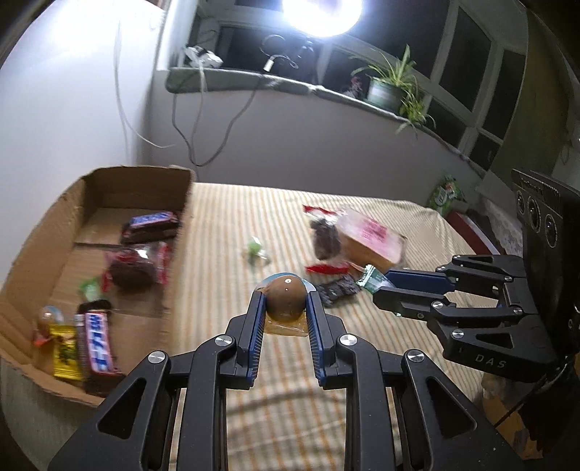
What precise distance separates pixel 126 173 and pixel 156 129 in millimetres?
425

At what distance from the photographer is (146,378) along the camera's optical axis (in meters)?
0.053

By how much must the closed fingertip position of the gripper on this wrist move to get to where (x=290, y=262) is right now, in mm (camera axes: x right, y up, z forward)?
(5, 10, 130)

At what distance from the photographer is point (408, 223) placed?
413 mm

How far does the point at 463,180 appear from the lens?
33.26 inches

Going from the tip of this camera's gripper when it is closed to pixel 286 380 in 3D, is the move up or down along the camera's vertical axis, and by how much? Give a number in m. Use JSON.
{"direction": "down", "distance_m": 0.077}

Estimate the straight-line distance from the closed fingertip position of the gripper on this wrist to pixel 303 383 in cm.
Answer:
8.5

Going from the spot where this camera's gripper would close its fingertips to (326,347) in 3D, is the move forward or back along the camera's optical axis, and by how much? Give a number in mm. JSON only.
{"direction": "back", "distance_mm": 54}

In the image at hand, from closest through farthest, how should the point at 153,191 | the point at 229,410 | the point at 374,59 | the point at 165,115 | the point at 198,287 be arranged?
the point at 229,410 → the point at 198,287 → the point at 153,191 → the point at 165,115 → the point at 374,59

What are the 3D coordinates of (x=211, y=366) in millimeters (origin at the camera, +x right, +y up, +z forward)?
(-25, -42, 64)

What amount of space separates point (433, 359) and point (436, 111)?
6.320ft

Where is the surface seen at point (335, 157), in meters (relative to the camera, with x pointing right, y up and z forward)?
(0.166, 0.283, 0.702)

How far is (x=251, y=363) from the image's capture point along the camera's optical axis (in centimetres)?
7.2

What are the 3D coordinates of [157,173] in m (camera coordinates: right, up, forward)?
(-0.161, 0.085, 0.238)

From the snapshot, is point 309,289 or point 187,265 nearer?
point 309,289

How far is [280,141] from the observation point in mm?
637

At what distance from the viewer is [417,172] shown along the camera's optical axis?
78.9 centimetres

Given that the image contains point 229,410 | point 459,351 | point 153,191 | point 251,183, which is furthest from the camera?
point 251,183

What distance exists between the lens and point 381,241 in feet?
0.912

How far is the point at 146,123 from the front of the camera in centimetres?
49.1

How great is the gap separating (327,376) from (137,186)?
29.9 cm

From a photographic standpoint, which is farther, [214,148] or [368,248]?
[214,148]

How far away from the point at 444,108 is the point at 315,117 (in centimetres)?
155.4

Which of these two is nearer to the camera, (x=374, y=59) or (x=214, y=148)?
(x=214, y=148)

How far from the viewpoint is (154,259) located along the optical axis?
0.599 feet

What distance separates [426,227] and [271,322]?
448mm

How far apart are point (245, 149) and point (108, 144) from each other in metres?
0.405
